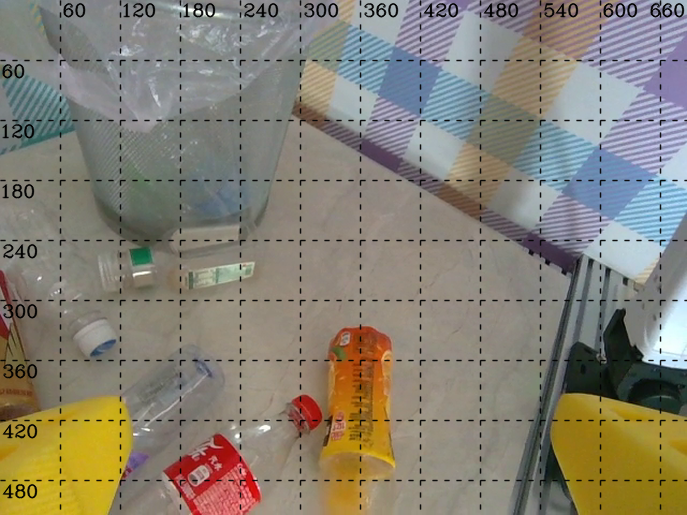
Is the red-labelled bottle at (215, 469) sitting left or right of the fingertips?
left

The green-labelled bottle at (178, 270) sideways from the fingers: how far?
left by 16.6 centimetres

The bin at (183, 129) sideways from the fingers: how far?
left by 13.9 centimetres

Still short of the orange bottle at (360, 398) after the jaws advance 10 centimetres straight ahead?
yes

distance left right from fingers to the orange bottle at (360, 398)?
right by 1.9 centimetres

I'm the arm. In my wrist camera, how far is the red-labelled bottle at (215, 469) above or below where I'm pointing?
down by 19.0 centimetres

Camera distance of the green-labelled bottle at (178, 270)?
44.1 centimetres

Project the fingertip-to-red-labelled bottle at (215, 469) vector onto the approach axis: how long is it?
13.1 centimetres

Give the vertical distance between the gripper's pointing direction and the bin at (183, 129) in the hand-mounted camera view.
up by 1.2 centimetres

